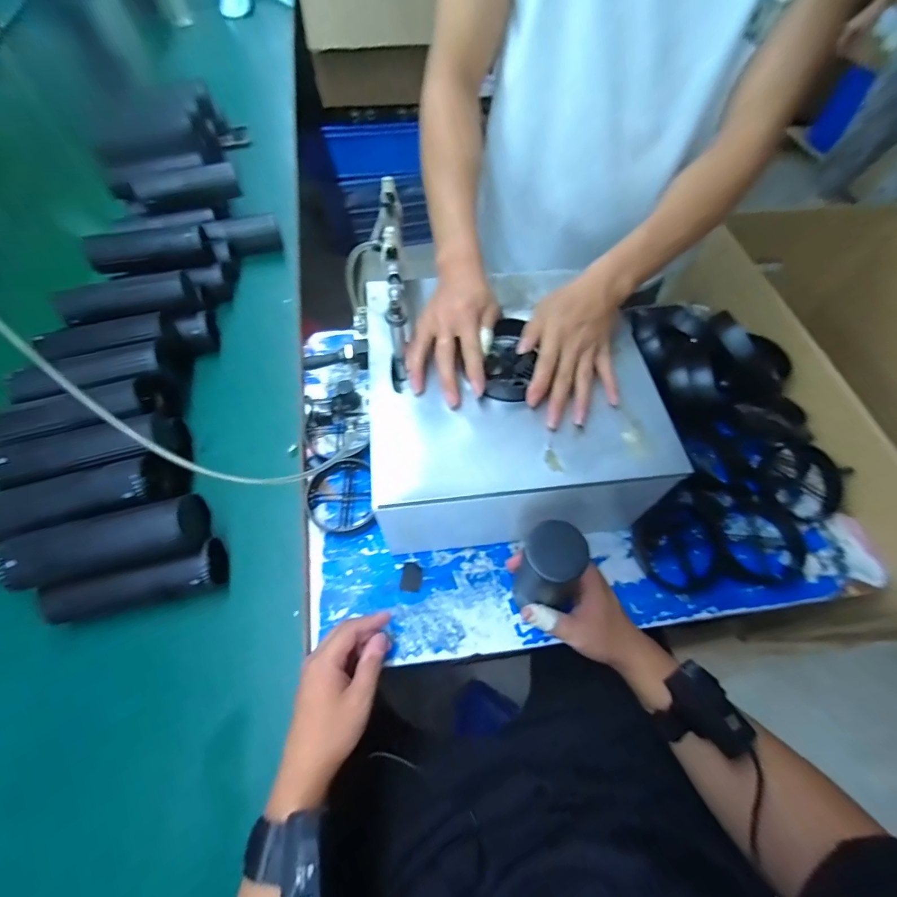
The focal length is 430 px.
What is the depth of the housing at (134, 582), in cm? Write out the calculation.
Endpoints: (44, 617), (228, 560)
True span ≈ 20.8 cm
Span in the image = √((228 - 44)² + (617 - 560)²) = 193 px
Distance from the camera = focal length × true span / span in the image = 430 × 20.8 / 193 = 46.3 cm
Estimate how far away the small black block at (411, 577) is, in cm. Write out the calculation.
Endpoints: (411, 561), (411, 592)
True span ≈ 3.8 cm
Span in the image = 592 - 561 = 31 px
Distance from the camera = focal length × true span / span in the image = 430 × 3.8 / 31 = 52.7 cm
